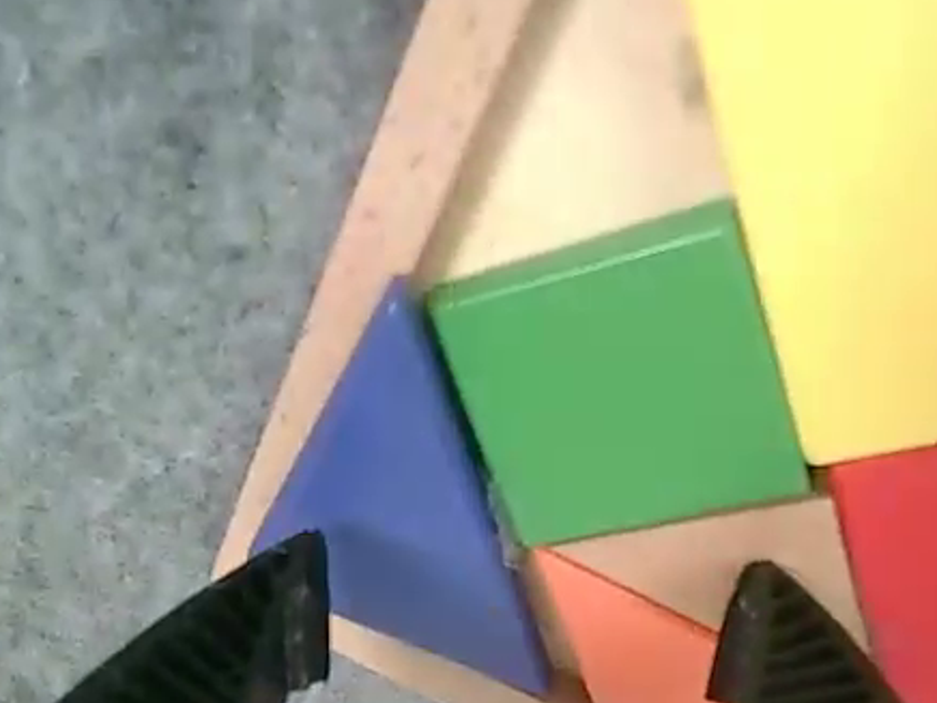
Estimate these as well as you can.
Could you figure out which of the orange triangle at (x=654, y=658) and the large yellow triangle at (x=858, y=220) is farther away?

orange triangle

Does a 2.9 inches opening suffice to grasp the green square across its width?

Yes

